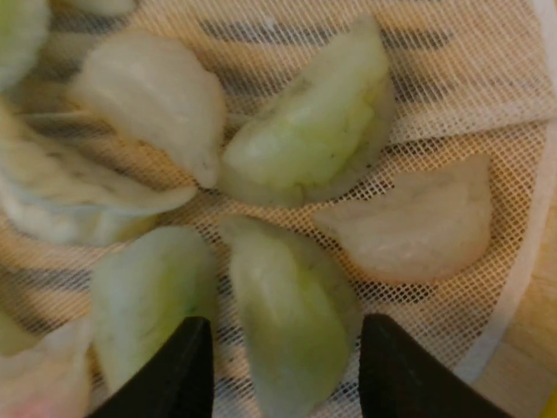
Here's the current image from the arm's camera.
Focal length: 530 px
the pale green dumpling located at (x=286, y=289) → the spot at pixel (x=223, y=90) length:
52 millimetres
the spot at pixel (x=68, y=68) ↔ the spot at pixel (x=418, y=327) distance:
110 millimetres
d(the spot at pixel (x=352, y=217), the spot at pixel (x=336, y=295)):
20 millimetres
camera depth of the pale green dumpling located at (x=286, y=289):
115 millimetres
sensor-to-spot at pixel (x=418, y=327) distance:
134 millimetres
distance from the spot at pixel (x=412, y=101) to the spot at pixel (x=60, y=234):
92 millimetres
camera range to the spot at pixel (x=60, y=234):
123 millimetres
